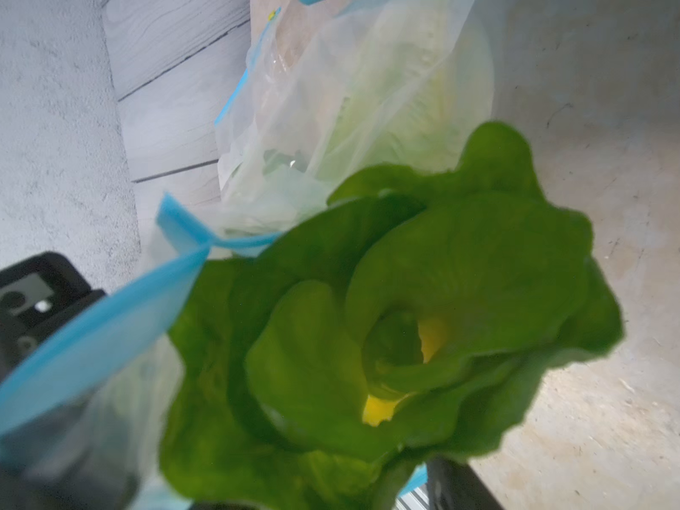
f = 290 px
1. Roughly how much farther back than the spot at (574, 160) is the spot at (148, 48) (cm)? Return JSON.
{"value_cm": 32.3}
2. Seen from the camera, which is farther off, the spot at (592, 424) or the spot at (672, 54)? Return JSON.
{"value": "spot at (592, 424)"}
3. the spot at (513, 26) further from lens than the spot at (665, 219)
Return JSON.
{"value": true}
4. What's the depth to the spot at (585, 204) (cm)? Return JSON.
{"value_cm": 18.2}
